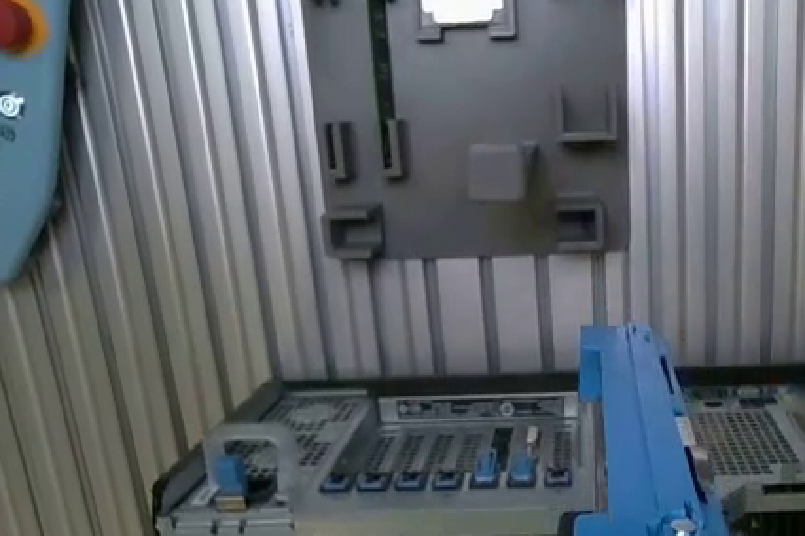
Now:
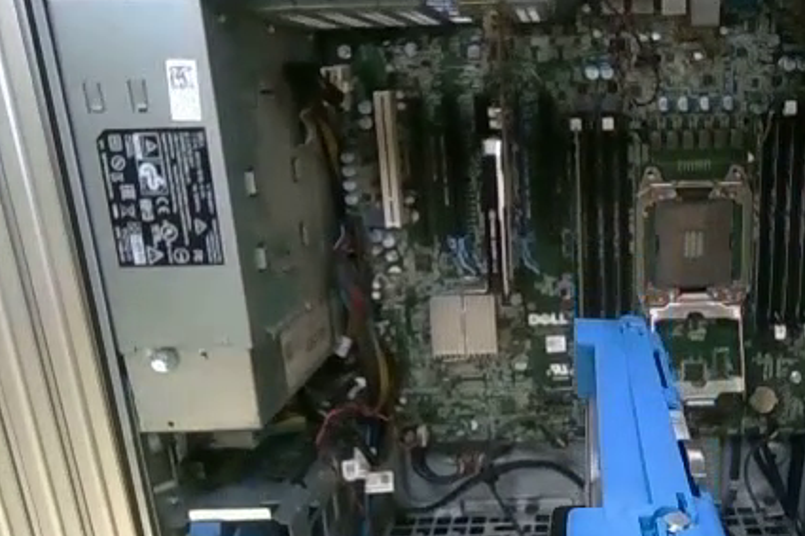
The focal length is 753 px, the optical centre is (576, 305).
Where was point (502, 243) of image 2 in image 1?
out of view
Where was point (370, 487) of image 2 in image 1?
out of view
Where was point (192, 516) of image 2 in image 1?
out of view
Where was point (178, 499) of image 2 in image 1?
out of view
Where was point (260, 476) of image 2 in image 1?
out of view
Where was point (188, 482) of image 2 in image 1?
out of view
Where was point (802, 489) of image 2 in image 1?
out of view
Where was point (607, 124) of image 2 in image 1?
hidden
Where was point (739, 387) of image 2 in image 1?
out of view
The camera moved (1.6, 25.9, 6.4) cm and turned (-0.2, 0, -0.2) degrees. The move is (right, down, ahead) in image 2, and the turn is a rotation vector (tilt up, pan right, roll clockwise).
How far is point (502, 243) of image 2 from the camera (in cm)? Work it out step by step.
In image 1: out of view, so can't triangulate
Depth by eye ≈ 43.4 cm
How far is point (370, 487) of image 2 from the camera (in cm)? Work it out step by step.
In image 1: out of view, so can't triangulate
Depth by eye ≈ 49.6 cm
